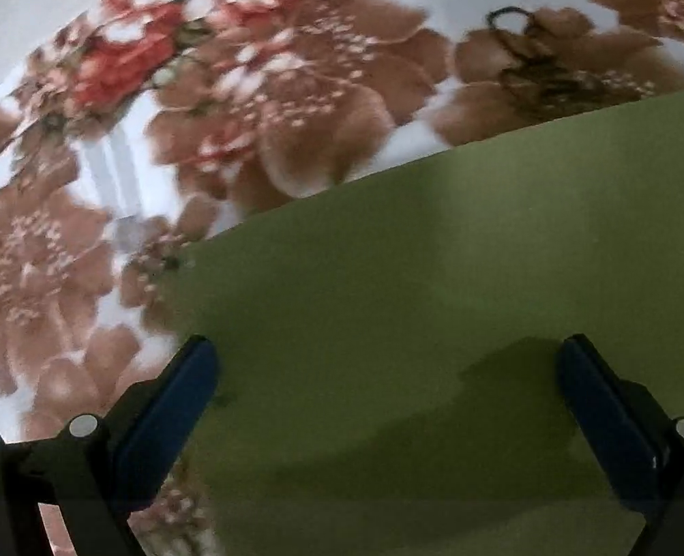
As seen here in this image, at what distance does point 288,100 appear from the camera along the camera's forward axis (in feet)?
0.813

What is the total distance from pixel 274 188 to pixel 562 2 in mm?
248

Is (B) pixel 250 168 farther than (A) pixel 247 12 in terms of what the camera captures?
No

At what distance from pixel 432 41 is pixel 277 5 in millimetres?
135

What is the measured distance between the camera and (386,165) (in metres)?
0.222

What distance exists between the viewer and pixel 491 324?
12.9cm

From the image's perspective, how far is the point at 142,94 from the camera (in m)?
0.273

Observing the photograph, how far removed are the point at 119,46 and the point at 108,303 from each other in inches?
9.01

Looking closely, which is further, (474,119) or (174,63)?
(174,63)

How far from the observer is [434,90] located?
0.763 ft

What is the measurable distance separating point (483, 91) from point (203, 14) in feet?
0.764

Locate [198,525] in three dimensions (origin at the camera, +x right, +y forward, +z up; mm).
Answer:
(-76, 180, -128)

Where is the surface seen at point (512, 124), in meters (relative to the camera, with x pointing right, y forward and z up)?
(0.098, 0.216, 0.088)

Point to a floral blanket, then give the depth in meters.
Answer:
(256, 101), 0.252 meters

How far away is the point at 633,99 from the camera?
0.656 ft

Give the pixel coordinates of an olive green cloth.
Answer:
[584,265]

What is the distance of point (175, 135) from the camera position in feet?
0.851

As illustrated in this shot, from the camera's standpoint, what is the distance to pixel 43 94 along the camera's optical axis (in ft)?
1.016
